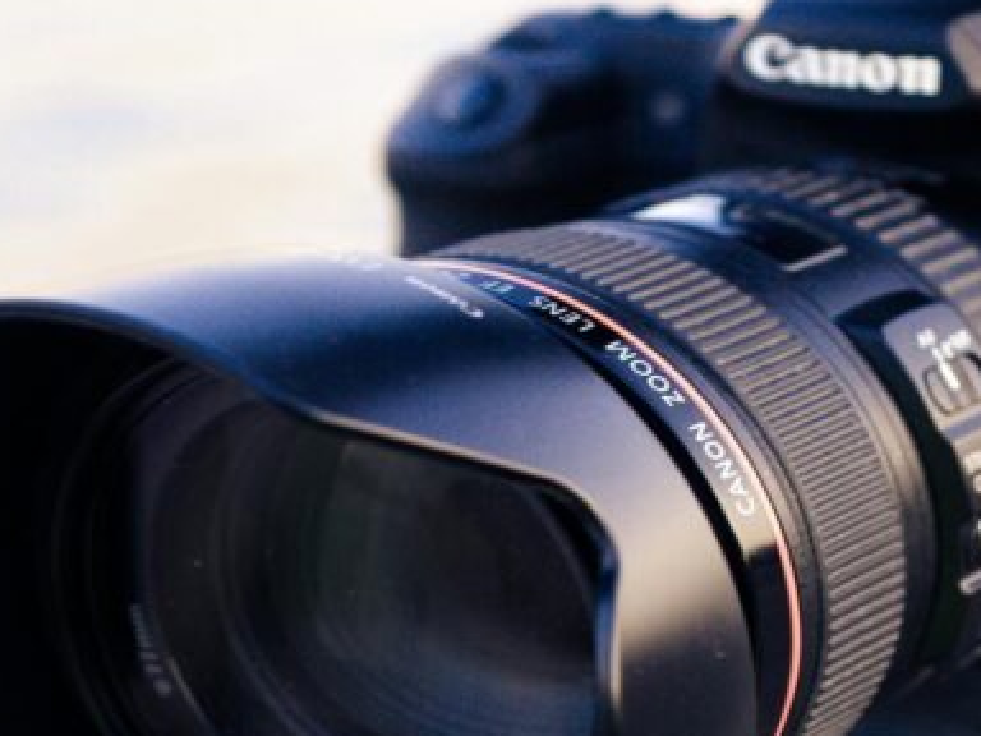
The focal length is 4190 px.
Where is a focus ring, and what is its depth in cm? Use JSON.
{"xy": [798, 448], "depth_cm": 50.3}
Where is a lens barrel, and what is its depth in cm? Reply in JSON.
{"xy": [443, 609], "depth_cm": 52.4}
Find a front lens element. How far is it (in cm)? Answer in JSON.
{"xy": [348, 645], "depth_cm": 52.9}
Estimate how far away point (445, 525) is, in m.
0.520
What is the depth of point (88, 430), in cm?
51.0
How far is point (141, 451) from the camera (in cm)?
51.3
